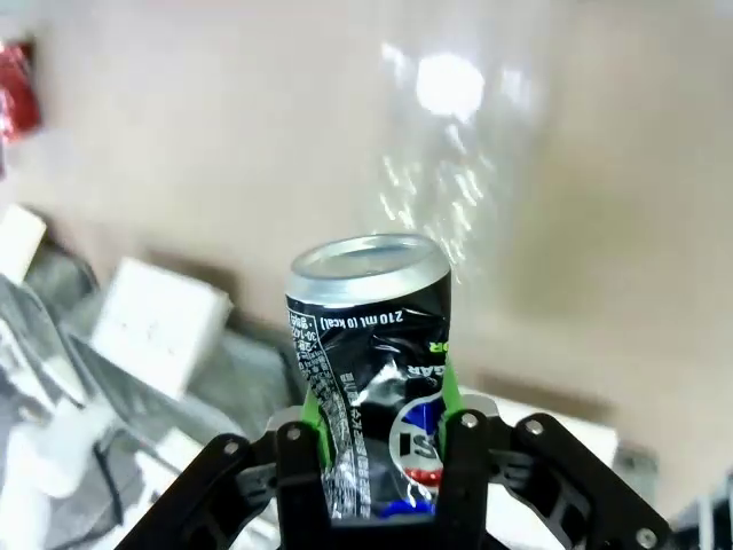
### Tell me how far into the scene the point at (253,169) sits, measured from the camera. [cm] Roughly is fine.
The depth is 26 cm.

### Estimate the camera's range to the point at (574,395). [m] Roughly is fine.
The point at (574,395) sits about 0.26 m away.

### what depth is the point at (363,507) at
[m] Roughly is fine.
Roughly 0.12 m.

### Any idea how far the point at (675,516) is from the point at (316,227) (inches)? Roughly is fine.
That's roughly 17 in.

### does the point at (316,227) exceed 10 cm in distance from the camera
Yes.

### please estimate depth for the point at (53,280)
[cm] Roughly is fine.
Estimated at 40 cm.

